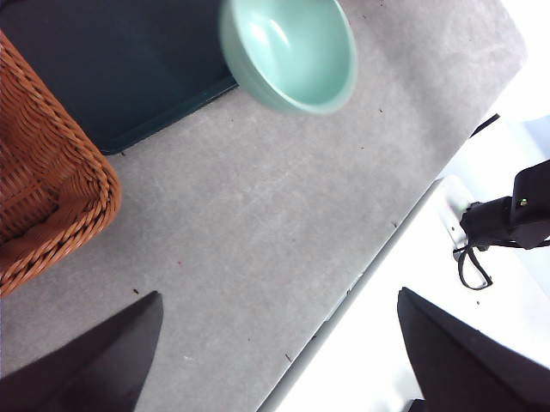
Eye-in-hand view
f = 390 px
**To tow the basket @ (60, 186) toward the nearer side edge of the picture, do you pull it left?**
yes

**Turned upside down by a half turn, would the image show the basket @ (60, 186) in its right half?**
yes

